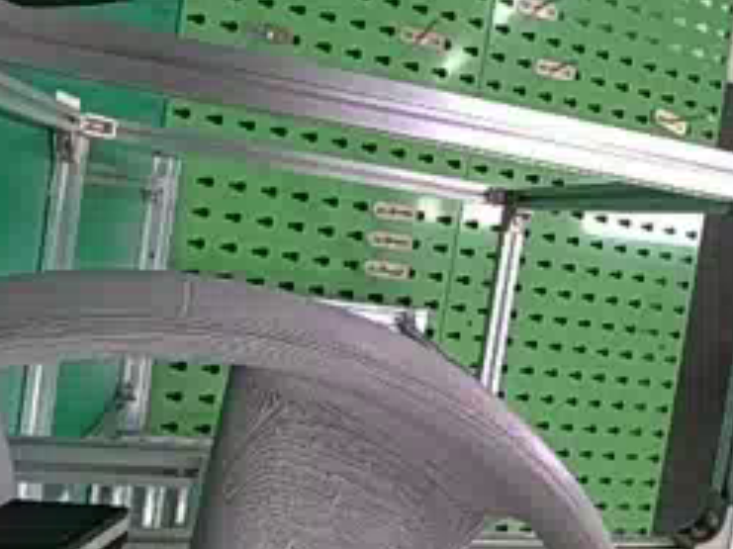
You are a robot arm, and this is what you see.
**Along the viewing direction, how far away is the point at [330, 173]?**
Estimated at 63 cm.

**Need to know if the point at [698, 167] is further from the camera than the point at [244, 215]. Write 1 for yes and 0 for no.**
0

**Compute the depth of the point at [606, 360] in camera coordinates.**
About 118 cm.

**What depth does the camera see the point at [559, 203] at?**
The depth is 55 cm.

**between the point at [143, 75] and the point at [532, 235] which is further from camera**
Farther: the point at [532, 235]

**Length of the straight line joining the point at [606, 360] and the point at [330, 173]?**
Looks like 79 cm.

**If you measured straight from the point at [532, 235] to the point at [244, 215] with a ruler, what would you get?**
About 50 cm, straight-line.

